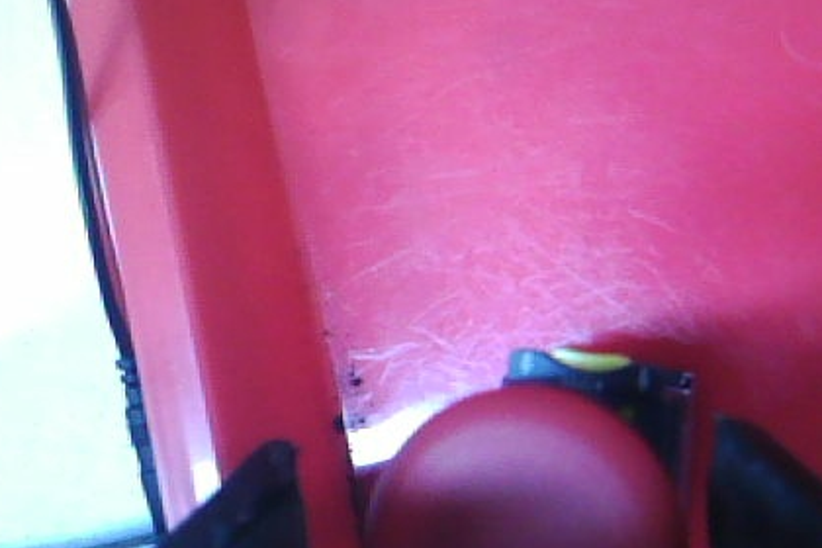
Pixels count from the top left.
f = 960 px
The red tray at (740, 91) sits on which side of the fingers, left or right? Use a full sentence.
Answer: To bring the tool in line with the red tray, nudge it right.
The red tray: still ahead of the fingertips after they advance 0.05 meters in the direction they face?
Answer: yes
